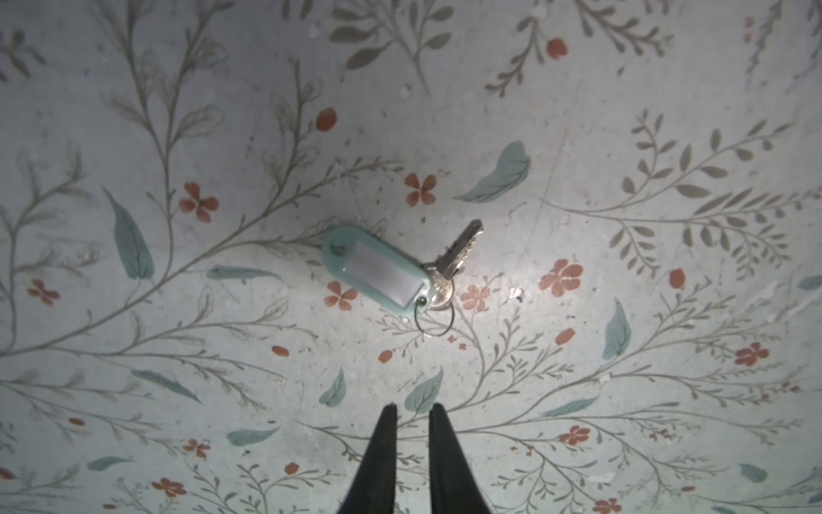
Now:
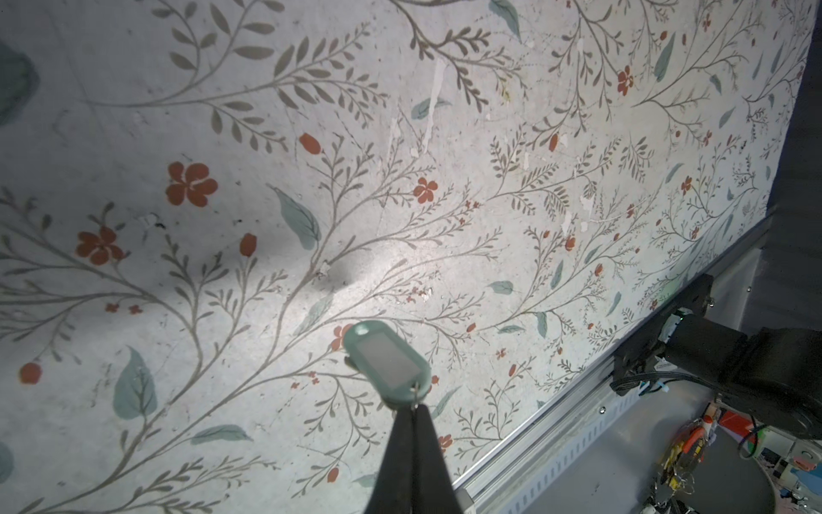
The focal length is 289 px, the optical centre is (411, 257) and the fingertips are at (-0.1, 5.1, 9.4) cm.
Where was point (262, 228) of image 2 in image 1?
[584, 329]
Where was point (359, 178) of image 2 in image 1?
[696, 321]
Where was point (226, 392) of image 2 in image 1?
[469, 427]
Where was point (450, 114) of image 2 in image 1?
out of view
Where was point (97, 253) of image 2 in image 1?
[470, 301]
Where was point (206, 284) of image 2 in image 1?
[515, 350]
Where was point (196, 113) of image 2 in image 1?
[607, 227]
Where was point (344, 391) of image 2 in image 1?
[542, 474]
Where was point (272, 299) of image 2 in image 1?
[548, 381]
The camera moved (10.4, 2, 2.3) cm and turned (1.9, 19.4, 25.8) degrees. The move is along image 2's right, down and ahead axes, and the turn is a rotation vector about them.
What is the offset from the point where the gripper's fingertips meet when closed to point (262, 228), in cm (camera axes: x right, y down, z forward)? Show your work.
In image 1: (584, 329)
Lens distortion: small
With the camera's turn undone = (584, 329) rotated by (-1.9, -19.4, -25.8) degrees = (486, 277)
Shift in x = 486 - 262 = 224 px
Pixels from centre = 486 - 411 = 75 px
Depth = (focal length * move right - pixels from centre * move ahead) / shift = (289 * 10.4 - 75 * 2.3) / 224 = (3005.6 - 172.5) / 224 = 2833.1 / 224 = 12.6 cm
Right of the camera = (x - centre x) * depth / focal length = (262 - 411) * 12.6 / 289 = -6.5 cm
Down from the camera = (y - centre y) * depth / focal length = (228 - 257) * 12.6 / 289 = -1.3 cm
From the fingertips = (right, down, depth) - fingertips = (-6.5, -1.3, 12.6) - (-0.1, 5.1, 9.4) = (-6.4, -6.4, 3.2) cm
Between the fingers? no
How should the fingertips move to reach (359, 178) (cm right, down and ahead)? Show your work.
In image 1: (696, 321)
Lens distortion: small
With the camera's turn undone = (696, 321) rotated by (-1.9, -19.4, -25.8) degrees = (550, 232)
Shift in x = 550 - 359 = 191 px
Pixels from centre = 550 - 411 = 139 px
Depth = (focal length * move right - pixels from centre * move ahead) / shift = (289 * 10.4 - 139 * 2.3) / 191 = (3005.6 - 319.7) / 191 = 2685.9 / 191 = 14.1 cm
Right of the camera ≈ -2.5 cm
Down from the camera ≈ -3.6 cm
From the fingertips = (right, down, depth) - fingertips = (-2.5, -3.6, 14.1) - (-0.1, 5.1, 9.4) = (-2.4, -8.7, 4.7) cm
Between the fingers? no
